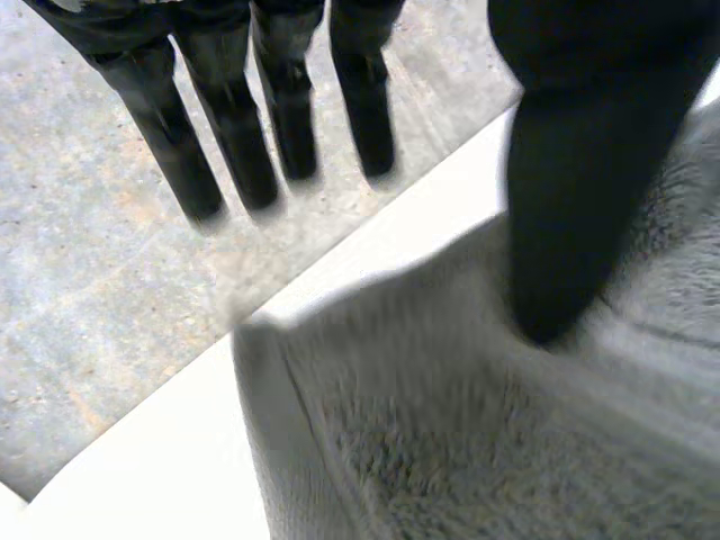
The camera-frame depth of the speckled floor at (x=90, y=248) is 419 mm.
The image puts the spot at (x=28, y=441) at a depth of 422 mm.
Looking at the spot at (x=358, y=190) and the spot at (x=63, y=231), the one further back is the spot at (x=358, y=190).
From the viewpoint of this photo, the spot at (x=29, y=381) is 417 mm away.
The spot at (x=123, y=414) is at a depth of 445 mm.
